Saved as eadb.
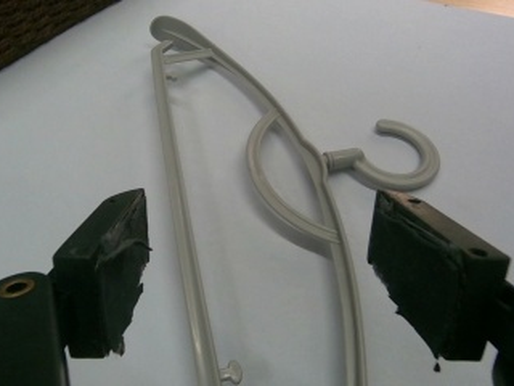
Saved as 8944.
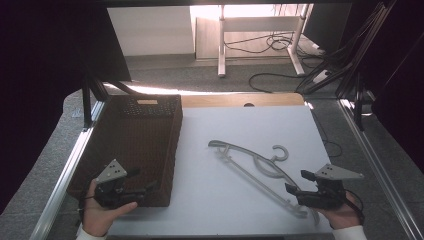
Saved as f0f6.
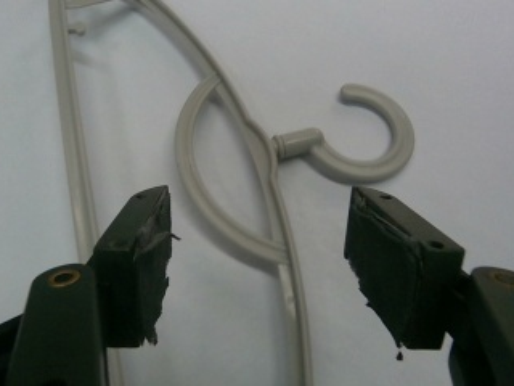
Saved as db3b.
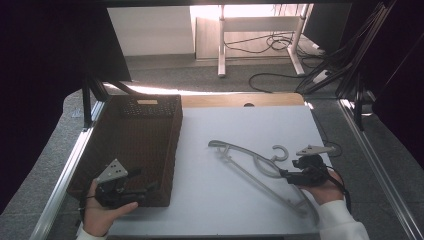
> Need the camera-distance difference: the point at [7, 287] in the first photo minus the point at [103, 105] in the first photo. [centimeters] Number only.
-24.1
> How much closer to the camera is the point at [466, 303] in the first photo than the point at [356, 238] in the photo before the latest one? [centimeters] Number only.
2.5
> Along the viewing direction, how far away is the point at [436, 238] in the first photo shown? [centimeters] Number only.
7.8
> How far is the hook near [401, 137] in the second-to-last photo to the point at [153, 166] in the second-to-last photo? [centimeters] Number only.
14.3
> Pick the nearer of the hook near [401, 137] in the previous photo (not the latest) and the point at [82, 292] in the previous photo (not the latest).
point at [82, 292] in the previous photo (not the latest)
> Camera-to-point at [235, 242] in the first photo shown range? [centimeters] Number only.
22.1
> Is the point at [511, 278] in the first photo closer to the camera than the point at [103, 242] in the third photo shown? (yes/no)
no
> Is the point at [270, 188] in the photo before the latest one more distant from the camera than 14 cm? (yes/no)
yes
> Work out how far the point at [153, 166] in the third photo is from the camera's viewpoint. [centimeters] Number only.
19.8
